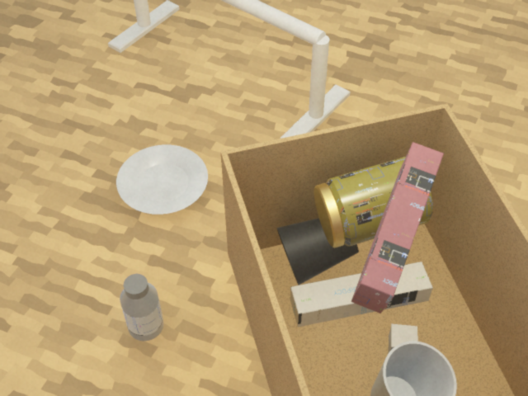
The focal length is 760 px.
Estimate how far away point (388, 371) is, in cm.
93.7
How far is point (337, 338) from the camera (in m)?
1.002
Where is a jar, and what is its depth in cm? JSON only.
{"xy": [359, 203], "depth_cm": 90.8}
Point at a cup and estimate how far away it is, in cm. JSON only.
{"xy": [311, 249], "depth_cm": 97.9}
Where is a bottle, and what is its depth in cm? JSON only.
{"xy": [141, 308], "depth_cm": 94.7}
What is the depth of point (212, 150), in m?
1.220
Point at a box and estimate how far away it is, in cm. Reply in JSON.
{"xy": [397, 228], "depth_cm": 80.5}
